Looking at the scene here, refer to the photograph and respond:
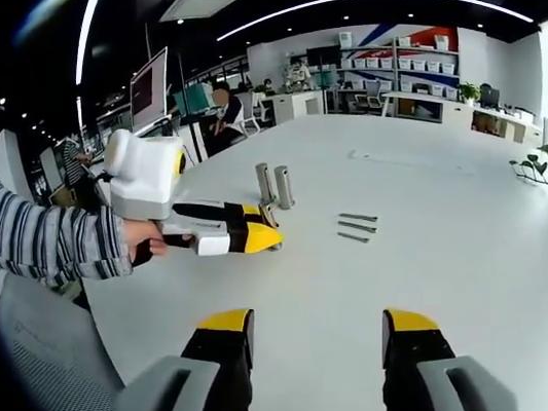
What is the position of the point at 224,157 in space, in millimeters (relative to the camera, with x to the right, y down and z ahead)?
(-153, -146, 647)

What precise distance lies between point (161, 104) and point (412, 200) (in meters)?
0.721

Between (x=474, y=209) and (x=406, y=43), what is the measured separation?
519.0 cm

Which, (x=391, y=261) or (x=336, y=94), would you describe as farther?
(x=336, y=94)

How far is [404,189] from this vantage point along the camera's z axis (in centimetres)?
31.9

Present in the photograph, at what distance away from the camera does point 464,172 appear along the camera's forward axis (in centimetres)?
33.6

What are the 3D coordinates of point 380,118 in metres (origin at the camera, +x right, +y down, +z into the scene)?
(0.468, -0.403, 0.845)

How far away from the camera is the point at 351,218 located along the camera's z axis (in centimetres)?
28.4

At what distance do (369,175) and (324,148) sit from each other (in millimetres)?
205

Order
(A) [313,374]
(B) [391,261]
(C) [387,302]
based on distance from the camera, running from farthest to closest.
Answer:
(B) [391,261] → (C) [387,302] → (A) [313,374]

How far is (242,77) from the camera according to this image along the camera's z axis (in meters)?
5.233

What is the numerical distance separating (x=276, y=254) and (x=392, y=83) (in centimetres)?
509.7

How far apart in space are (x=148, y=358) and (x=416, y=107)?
16.638 ft

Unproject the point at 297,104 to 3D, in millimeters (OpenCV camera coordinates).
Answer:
(339, -1652, 3269)

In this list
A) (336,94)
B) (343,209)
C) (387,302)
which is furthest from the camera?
(336,94)

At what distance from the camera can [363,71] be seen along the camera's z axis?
4.057m

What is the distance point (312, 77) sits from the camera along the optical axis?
3941mm

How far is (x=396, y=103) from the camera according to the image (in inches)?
147.29

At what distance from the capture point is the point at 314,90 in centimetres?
389.5

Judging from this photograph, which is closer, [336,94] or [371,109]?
[371,109]

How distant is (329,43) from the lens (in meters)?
4.174

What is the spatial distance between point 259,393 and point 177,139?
0.748 ft

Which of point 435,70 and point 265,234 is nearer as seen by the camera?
point 265,234
